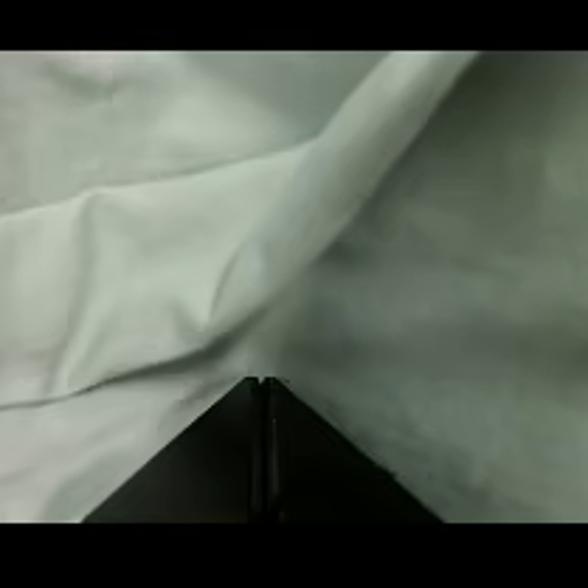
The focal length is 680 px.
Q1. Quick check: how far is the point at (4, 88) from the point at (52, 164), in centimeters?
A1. Best guess: 2.1 cm.

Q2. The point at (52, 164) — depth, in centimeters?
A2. Around 17.1 cm.

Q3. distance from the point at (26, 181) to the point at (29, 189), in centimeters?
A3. Straight line: 0.2 cm.

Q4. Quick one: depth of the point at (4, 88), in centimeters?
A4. Depth: 15.8 cm.

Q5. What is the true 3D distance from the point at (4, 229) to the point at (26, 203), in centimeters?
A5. About 0.9 cm, straight-line.

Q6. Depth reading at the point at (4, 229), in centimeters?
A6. 16.8 cm or so.

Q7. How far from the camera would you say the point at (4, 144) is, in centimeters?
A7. 16.2 cm.

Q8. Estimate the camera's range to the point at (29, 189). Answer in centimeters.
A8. Estimated at 17.0 cm.

